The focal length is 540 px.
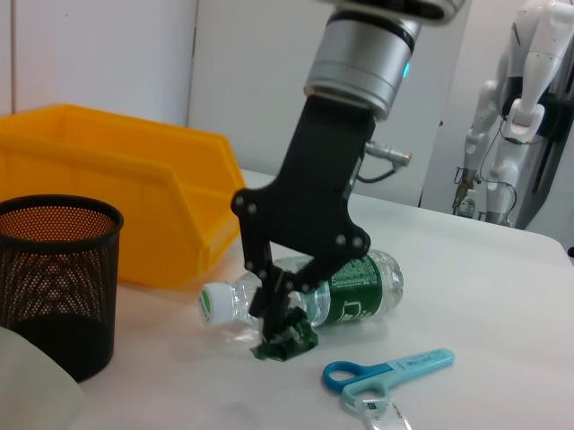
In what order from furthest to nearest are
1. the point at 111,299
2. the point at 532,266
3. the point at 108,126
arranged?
the point at 532,266 → the point at 108,126 → the point at 111,299

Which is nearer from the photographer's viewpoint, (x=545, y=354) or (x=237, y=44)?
(x=545, y=354)

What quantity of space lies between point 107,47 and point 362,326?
0.437 metres

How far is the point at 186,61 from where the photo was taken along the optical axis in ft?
2.852

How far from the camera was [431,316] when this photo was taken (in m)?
0.518

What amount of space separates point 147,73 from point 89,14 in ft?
0.511

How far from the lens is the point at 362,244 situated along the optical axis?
0.301 metres

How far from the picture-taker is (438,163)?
2.626 meters

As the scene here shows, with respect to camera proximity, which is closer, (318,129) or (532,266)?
(318,129)

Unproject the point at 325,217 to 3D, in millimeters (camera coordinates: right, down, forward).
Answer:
(24, 0, 300)

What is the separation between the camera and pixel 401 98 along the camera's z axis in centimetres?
81.6

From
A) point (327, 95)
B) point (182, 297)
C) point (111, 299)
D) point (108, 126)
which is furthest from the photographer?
point (108, 126)

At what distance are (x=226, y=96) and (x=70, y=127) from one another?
1.175 ft

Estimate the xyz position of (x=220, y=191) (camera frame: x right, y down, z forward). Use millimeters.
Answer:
(-63, -27, 569)

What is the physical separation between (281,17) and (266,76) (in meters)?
0.090

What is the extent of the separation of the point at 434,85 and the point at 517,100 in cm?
110.6

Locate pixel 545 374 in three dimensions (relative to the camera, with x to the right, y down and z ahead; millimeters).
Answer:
(218, 130, 454)

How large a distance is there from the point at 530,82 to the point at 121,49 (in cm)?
142.6

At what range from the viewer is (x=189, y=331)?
43.6 cm

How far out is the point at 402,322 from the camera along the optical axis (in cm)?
49.9

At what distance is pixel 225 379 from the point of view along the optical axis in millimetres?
387

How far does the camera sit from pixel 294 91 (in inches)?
33.74

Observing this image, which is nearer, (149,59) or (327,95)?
(327,95)
